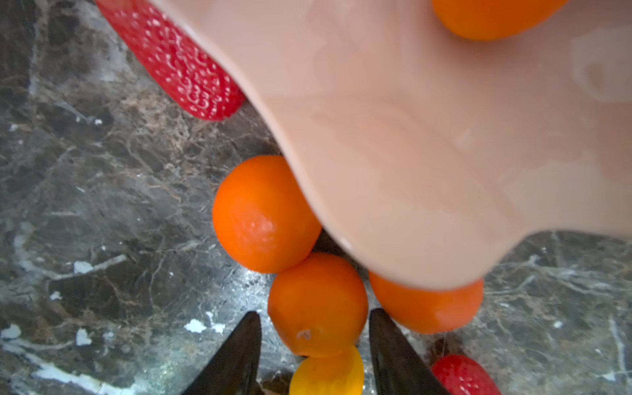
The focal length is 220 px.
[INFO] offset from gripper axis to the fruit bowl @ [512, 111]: 2.6 inches right / 3.1 inches up
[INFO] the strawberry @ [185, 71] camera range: 3.0 inches
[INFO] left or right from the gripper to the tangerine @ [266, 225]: Left
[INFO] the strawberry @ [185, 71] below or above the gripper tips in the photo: Above
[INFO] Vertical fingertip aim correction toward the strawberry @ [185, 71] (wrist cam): Up
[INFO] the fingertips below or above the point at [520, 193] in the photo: Below
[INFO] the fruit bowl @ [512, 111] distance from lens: 2.8 inches
